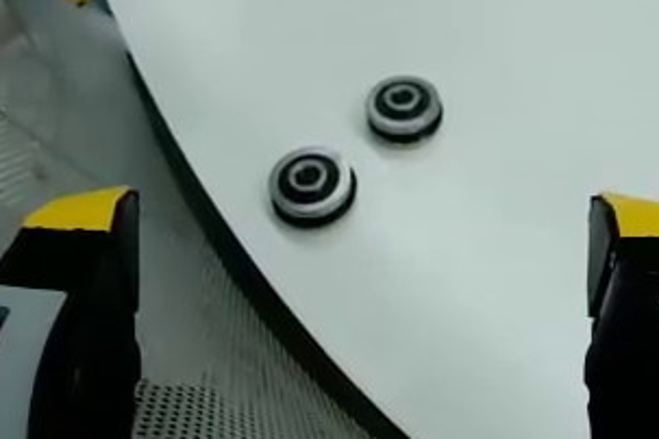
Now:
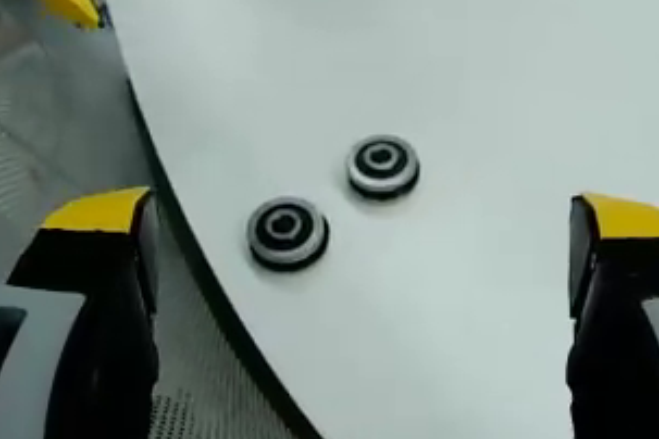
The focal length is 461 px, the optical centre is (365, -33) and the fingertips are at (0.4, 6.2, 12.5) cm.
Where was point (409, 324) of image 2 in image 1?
[449, 273]
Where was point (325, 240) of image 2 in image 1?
[352, 190]
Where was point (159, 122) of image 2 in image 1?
[164, 89]
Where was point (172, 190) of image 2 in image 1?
[184, 155]
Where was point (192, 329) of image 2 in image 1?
[214, 298]
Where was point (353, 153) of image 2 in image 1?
[372, 95]
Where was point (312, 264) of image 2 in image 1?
[339, 216]
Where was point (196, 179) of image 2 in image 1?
[208, 141]
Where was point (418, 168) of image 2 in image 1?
[441, 108]
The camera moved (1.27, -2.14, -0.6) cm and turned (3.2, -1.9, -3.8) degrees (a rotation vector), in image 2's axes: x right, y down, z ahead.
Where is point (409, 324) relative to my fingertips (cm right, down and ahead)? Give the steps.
Match in image 1: (449, 273)
Lens distortion: significant, but it mostly cancels in the depth
With the camera's turn undone = (449, 273) rotated by (-3.2, 1.9, 3.8) degrees = (446, 319)
Disparity in x = 446 - 409 = 37 px
Pixels from centre = 446 - 365 = 81 px
Depth = (focal length * move right - pixels from centre * move ahead) / disparity = (461 * 1.27 - 81 * (-0.6)) / 37 = (585.47 - (-48.6)) / 37 = 634.07 / 37 = 17.1 cm
Right of the camera: about 2.1 cm
Down from the camera: about 17.1 cm
Offset = (right, down, depth) - fingertips = (2.1, 17.1, 17.1) - (0.4, 6.2, 12.5) = (1.7, 10.9, 4.6) cm
If I closed now, would that point be between the fingertips? no
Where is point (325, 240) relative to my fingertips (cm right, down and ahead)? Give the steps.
Match in image 1: (352, 190)
Lens distortion: too large to triangulate
Depth: about 21.1 cm
Right of the camera: about -2.1 cm
Down from the camera: about 14.3 cm
Offset = (right, down, depth) - fingertips = (-2.1, 14.3, 21.1) - (0.4, 6.2, 12.5) = (-2.5, 8.1, 8.6) cm
If I closed now, would that point be between the fingertips? no
